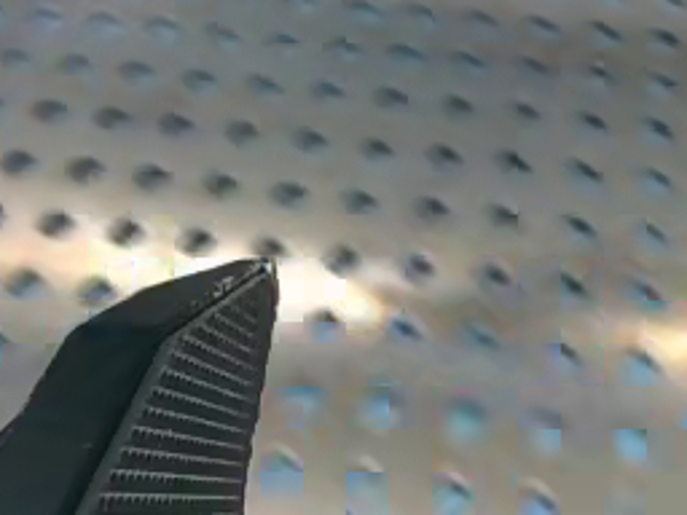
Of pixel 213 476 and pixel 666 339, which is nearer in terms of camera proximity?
pixel 213 476

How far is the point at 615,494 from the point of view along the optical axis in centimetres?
19.0

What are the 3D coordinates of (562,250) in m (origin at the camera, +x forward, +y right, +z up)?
(0.223, 0.047, 0.001)

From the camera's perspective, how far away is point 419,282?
0.222 meters

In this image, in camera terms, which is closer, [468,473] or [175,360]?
[175,360]

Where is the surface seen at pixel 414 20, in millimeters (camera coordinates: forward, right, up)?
(274, 18, 62)

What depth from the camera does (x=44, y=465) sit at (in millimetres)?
70

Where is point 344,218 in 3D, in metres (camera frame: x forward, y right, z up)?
(0.235, 0.001, 0.009)

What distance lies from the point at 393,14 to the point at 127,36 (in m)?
0.068

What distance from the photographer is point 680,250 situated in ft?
0.720

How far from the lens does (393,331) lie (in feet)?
0.708

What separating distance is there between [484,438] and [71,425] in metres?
0.136

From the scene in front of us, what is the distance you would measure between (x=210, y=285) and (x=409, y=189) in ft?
0.489

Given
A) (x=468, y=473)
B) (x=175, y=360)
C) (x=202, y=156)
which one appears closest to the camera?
(x=175, y=360)

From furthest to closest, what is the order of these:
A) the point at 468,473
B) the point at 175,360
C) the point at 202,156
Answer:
1. the point at 202,156
2. the point at 468,473
3. the point at 175,360

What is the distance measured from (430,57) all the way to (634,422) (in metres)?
0.110

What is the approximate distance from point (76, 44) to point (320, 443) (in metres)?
0.132

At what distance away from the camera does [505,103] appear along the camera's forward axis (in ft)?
0.825

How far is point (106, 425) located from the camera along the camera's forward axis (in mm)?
72

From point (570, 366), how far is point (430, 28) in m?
0.106

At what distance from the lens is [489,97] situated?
0.831 ft

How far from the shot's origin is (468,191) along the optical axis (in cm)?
23.6
